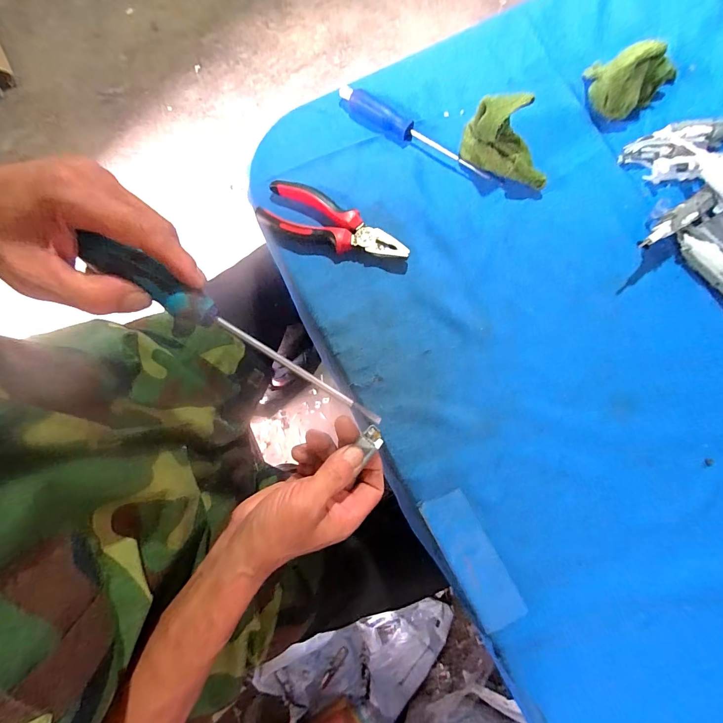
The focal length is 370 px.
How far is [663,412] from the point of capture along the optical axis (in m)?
0.34

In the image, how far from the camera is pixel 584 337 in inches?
14.22

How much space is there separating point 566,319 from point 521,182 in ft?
0.50

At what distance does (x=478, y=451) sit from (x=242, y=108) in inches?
52.17

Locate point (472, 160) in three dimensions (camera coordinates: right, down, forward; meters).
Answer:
(0.117, -0.212, 0.388)

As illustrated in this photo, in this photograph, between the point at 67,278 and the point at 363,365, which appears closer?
the point at 67,278

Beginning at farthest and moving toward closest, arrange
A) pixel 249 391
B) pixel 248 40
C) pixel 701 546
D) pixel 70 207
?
pixel 248 40
pixel 249 391
pixel 701 546
pixel 70 207

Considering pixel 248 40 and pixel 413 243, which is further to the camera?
pixel 248 40

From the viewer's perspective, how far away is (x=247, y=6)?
51.15 inches

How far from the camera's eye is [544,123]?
0.41 m

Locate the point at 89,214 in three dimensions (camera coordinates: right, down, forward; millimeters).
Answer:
(-153, -83, 207)

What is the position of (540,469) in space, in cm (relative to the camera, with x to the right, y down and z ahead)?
(16.2, 9.7, 33.2)

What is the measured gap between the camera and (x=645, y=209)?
15.13 inches

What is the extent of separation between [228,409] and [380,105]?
0.41 metres

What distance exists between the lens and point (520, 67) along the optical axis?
414 millimetres

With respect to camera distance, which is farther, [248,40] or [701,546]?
[248,40]

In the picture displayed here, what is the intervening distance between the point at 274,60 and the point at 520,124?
116.9cm

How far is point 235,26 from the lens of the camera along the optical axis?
1.25 metres

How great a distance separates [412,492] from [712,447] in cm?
27.6

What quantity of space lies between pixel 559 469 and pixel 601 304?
0.17 m

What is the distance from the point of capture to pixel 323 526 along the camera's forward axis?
29.3cm

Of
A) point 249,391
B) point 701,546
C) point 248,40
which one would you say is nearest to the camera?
point 701,546

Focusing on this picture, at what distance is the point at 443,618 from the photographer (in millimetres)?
848
